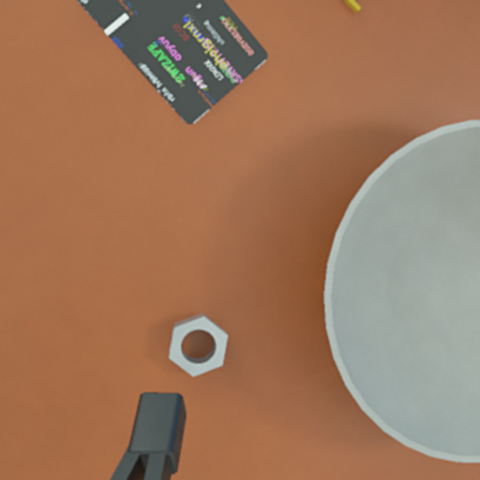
**Question:** How far must I translate sideways so my jaws align with the card? No need to be exact.
**Answer:** Left by 7 cm

**Question:** How far must I translate sideways so my jaws align with the nut? No need to be exact.
**Answer:** Left by 7 cm

**Question:** How far must I translate sideways so my jaws align with point (x=366, y=289)? No need to be exact.
**Answer:** Right by 2 cm

**Question:** How far must I translate sideways so my jaws align with the bowl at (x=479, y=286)? No need to be exact.
**Answer:** Right by 8 cm

